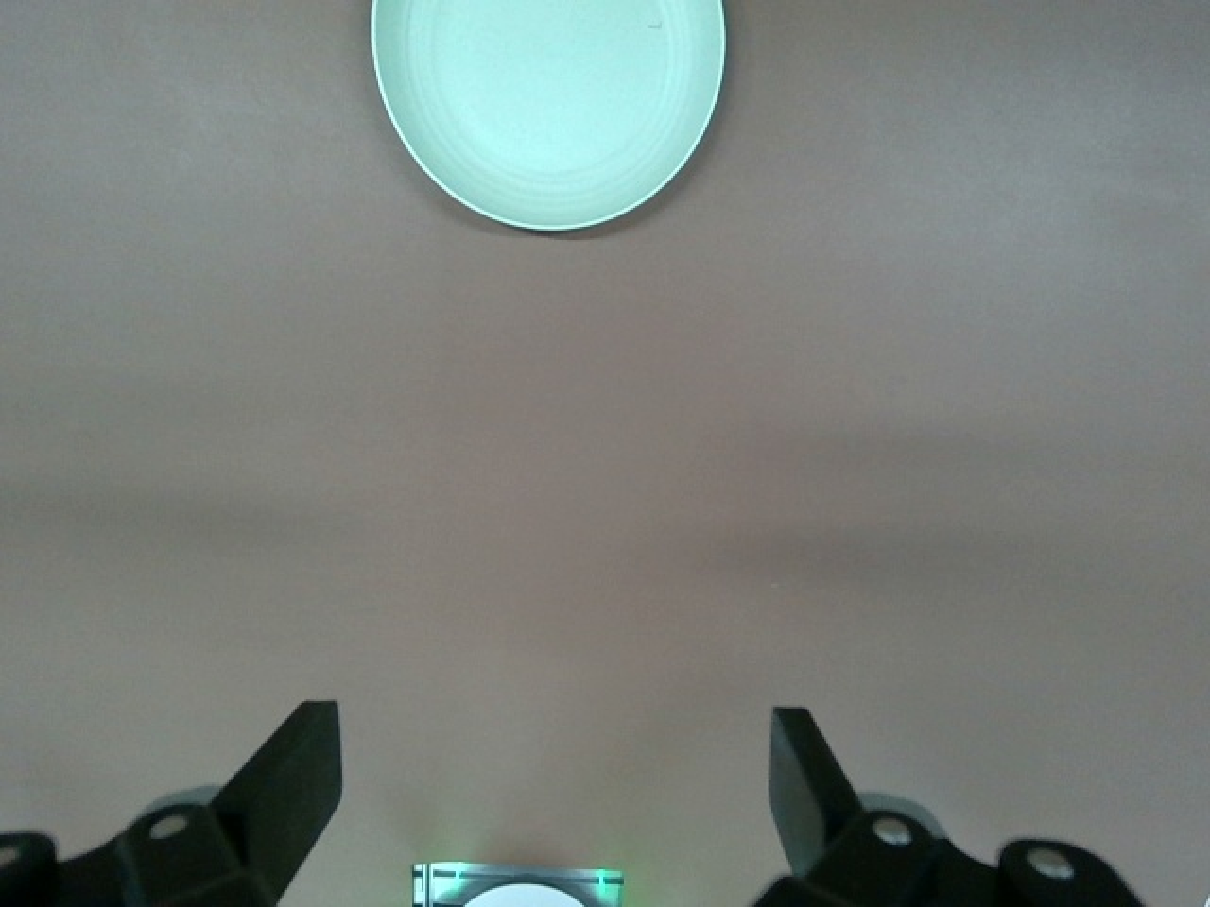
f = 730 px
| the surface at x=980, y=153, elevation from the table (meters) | 0.000 |
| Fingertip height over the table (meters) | 0.402 |
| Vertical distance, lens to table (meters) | 0.544 |
